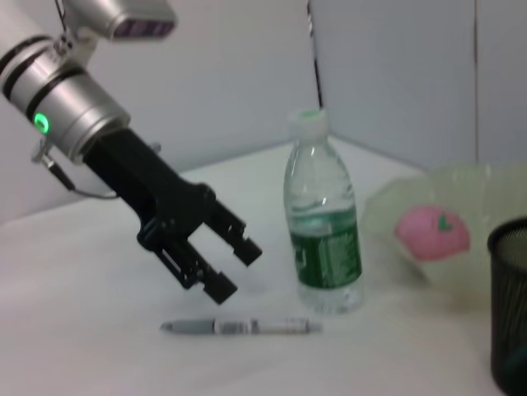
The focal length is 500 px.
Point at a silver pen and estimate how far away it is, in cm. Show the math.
Location: (239, 327)
Edges: (160, 327), (322, 325)
Apparent span = √((322 - 160)² + (327 - 325)²) = 162 px
True span ≈ 14.9 cm
Depth = focal length × true span / apparent span = 500 × 14.9 / 162 = 46.0 cm
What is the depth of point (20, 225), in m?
0.777
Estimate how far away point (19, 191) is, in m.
0.835
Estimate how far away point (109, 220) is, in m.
0.736
